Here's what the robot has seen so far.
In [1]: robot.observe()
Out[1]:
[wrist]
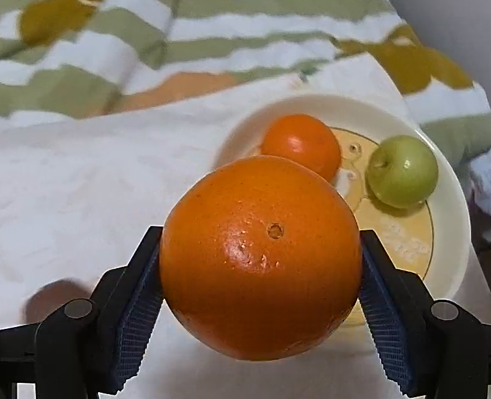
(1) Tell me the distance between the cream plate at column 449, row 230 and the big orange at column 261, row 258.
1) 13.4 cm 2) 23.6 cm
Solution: 2)
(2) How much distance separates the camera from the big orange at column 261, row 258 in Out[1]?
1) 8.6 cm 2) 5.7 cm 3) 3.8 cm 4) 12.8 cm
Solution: 1)
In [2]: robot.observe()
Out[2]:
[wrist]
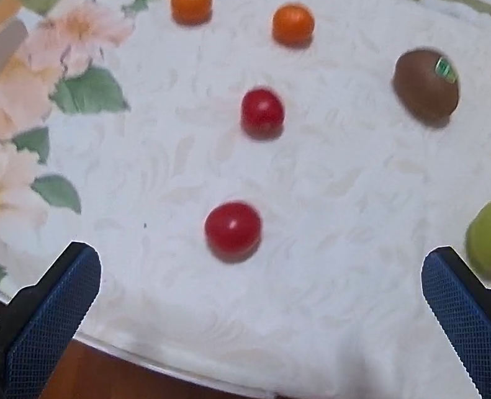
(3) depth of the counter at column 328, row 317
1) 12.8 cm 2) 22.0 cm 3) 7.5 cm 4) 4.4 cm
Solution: 2)
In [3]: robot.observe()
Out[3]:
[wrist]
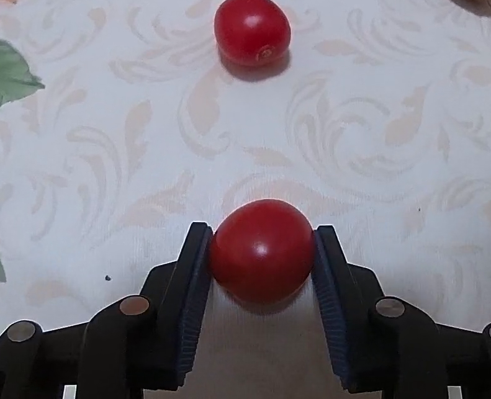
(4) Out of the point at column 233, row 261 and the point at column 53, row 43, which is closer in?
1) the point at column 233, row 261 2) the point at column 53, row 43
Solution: 1)
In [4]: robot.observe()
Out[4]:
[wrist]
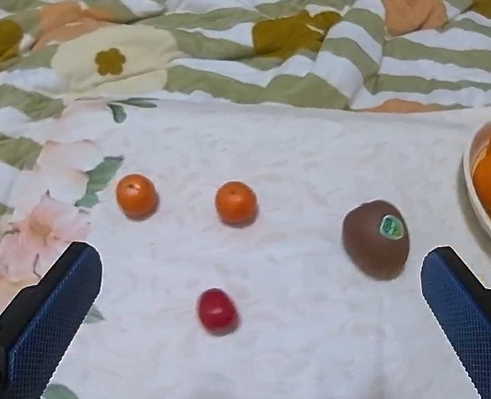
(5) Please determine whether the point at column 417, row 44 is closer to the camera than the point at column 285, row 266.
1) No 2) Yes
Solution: 1)
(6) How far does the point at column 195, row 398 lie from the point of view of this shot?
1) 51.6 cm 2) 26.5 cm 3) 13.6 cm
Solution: 2)
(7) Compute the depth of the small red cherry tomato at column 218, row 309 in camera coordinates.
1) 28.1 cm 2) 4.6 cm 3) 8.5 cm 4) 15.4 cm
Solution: 1)
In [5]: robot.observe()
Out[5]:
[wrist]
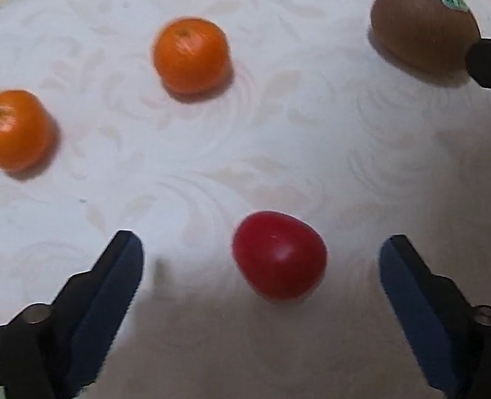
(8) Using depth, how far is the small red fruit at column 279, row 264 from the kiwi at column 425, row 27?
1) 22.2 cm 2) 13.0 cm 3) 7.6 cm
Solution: 2)
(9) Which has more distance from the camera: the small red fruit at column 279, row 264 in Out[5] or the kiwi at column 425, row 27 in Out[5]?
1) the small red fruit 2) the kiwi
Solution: 2)
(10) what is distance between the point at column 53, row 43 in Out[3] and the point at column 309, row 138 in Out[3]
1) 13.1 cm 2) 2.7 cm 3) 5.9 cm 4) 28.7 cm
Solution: 1)
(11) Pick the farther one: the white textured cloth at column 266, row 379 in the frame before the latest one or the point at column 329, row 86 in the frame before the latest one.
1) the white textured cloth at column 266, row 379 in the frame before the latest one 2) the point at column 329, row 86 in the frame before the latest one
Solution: 2)
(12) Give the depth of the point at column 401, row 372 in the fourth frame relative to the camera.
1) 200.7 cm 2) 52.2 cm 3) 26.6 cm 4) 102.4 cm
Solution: 3)
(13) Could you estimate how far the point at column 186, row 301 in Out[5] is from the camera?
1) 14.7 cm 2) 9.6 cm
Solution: 1)
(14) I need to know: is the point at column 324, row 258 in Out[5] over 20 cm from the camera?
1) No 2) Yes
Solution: 1)
